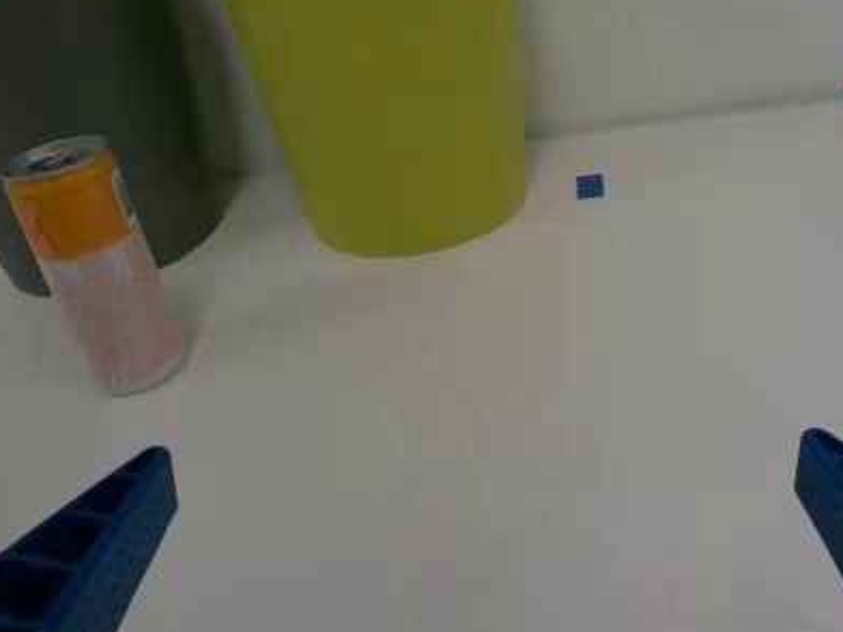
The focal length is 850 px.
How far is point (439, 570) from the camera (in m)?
0.32
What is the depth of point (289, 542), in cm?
34.6
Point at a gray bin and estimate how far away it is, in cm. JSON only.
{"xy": [84, 78], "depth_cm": 51.3}
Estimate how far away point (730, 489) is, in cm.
33.7
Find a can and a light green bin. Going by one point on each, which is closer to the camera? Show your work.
Can: pixel (104, 265), depth ≈ 42.3 cm
Light green bin: pixel (386, 56), depth ≈ 48.1 cm
Compare the depths: 42.3 < 48.1
Answer: can
